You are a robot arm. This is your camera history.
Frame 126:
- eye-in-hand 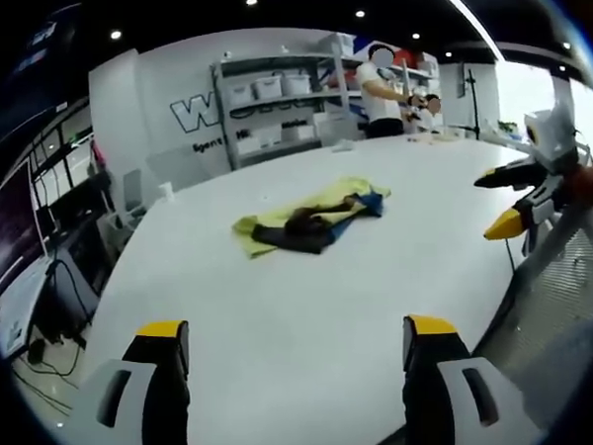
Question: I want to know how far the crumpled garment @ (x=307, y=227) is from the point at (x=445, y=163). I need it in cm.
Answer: Around 70 centimeters.

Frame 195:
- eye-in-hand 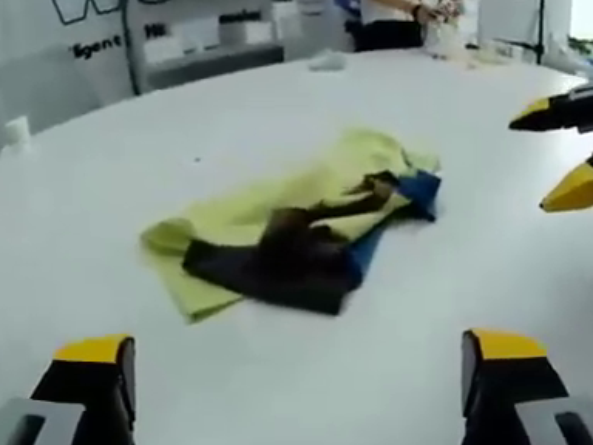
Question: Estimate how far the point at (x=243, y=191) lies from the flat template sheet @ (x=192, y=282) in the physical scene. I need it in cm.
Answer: Close to 14 centimeters.

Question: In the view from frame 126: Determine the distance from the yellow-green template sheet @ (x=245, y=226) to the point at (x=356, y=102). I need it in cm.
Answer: It's about 348 centimeters.

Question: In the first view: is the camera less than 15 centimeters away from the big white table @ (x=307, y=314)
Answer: No

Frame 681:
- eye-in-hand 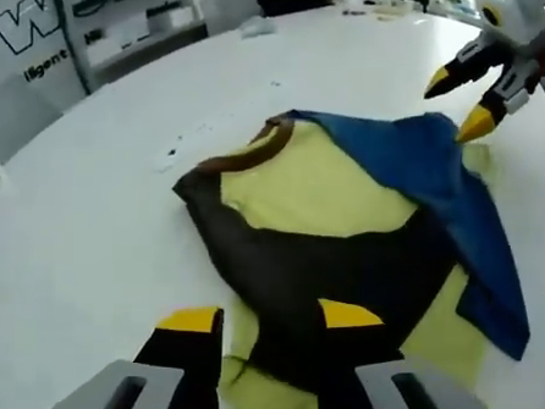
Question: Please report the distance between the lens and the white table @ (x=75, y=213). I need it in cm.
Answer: Depth: 28 centimeters.

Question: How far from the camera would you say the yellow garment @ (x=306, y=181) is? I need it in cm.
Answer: Its depth is about 26 centimeters.

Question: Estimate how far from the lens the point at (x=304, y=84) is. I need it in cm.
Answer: I'd say 42 centimeters.

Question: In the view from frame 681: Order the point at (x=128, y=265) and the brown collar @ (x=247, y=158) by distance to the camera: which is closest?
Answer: The point at (x=128, y=265), by the look of it.

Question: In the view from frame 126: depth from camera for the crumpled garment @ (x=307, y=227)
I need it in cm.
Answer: Roughly 36 centimeters.

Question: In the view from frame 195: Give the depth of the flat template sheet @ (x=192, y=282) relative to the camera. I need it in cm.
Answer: Around 28 centimeters.

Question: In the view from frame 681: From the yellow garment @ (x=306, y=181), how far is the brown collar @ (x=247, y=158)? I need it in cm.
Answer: I get 7 centimeters.

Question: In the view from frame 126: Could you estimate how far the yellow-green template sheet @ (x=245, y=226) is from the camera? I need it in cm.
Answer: Looks like 42 centimeters.

